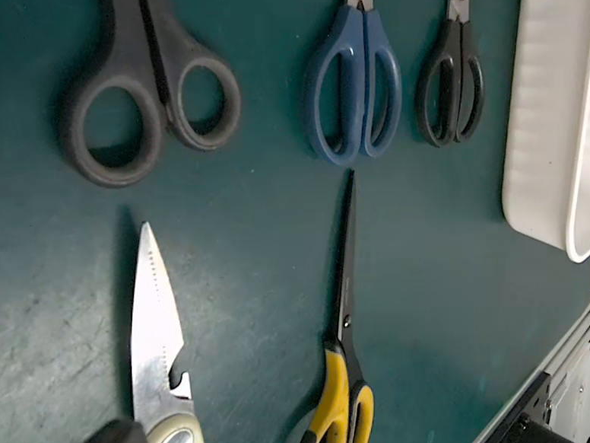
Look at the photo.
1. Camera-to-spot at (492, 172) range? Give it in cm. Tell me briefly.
Estimated at 37.7 centimeters.
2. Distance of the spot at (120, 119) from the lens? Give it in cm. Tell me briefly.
Roughly 18.0 centimeters.
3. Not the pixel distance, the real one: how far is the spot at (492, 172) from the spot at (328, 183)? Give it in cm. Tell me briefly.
18.4 centimeters or so.
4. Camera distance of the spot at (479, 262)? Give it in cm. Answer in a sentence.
Its depth is about 39.6 centimeters.
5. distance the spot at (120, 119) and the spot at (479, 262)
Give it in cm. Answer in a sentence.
That's roughly 30.4 centimeters.
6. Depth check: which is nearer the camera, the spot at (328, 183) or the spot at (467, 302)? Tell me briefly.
Looks like the spot at (328, 183).
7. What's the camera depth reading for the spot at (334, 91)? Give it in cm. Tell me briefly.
24.2 centimeters, roughly.
